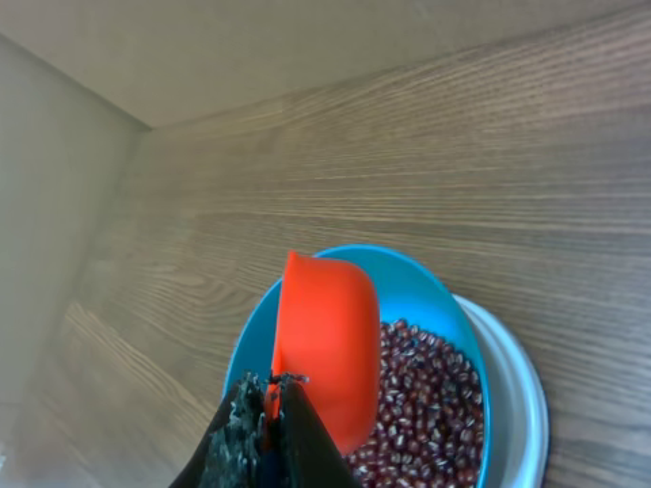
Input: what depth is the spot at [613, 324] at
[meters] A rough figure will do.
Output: 0.25 meters
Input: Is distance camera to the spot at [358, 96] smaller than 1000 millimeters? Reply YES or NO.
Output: YES
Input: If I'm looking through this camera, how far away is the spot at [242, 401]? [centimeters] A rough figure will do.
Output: 8 centimeters
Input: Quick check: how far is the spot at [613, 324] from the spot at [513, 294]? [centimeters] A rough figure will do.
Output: 5 centimeters
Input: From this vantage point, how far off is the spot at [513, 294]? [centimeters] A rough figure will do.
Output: 29 centimeters
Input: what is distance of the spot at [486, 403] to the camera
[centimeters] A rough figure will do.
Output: 17 centimeters
